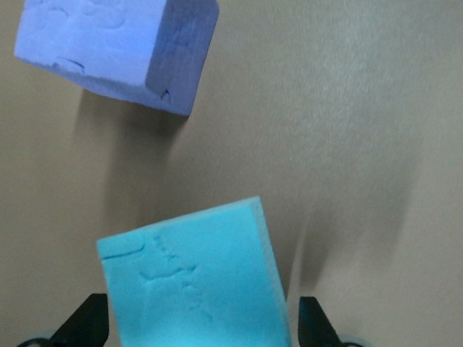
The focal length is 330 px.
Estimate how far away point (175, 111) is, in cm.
17.0
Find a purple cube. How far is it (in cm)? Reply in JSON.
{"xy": [118, 40], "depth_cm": 12.0}
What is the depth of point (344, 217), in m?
0.163
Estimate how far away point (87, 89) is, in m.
0.173
